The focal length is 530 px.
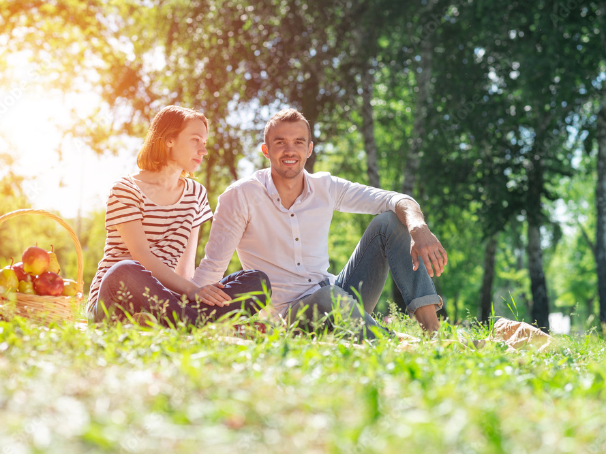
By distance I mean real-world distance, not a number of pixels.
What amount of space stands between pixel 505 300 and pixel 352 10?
324 inches

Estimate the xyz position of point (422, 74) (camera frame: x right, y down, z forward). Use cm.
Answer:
(246, -315, 1100)

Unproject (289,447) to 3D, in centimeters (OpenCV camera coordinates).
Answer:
(-4, 67, 161)

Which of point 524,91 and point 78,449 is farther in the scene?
point 524,91

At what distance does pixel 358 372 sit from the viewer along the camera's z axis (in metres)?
2.36

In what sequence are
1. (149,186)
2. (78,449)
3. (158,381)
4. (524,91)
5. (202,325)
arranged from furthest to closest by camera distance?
(524,91) > (149,186) > (202,325) > (158,381) > (78,449)

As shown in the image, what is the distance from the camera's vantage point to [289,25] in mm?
11270

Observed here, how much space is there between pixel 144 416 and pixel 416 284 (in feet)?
8.88

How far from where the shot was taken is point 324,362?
258 centimetres

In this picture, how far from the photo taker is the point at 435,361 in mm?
2860

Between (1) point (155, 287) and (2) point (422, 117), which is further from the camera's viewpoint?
(2) point (422, 117)

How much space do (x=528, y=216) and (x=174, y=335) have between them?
9.14m

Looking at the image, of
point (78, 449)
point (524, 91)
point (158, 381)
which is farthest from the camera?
point (524, 91)

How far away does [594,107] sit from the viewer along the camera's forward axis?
1168 cm

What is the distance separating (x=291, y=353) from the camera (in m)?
2.65

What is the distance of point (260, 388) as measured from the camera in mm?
2001

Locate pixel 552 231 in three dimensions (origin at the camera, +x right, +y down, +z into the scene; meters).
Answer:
(6.21, 0.10, 13.35)

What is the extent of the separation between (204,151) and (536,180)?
25.7ft

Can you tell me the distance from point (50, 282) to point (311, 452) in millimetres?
3012

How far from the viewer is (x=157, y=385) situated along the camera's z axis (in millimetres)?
1983

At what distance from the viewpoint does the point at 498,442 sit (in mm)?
1621

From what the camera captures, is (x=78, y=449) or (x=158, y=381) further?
(x=158, y=381)

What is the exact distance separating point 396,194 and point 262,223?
45.2 inches
